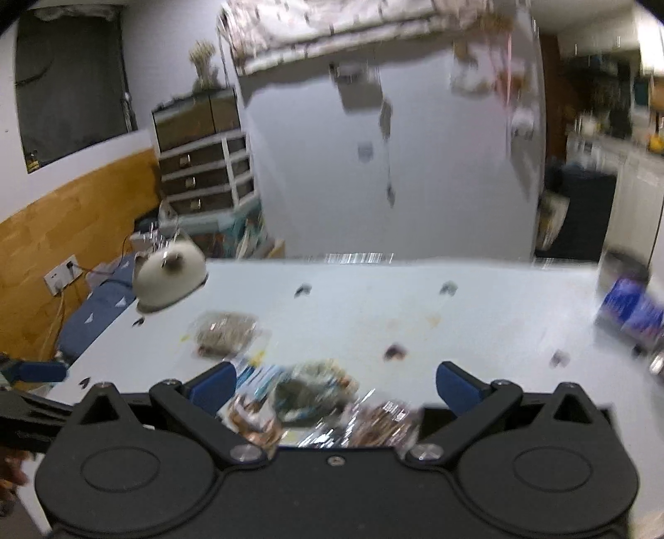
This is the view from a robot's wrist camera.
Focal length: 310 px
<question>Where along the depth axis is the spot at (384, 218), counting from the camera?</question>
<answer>1.198 meters.</answer>
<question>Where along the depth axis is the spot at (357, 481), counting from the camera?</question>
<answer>0.048 meters.</answer>
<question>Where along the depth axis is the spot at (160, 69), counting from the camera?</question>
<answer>0.988 meters.</answer>
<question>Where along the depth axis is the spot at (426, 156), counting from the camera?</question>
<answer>1.023 meters.</answer>
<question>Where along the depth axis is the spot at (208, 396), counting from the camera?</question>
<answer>0.100 meters.</answer>
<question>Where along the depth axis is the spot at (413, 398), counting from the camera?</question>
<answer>0.342 meters.</answer>
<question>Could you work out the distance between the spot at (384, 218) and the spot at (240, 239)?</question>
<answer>0.573 meters.</answer>
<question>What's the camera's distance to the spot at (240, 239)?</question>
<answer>1.165 meters.</answer>
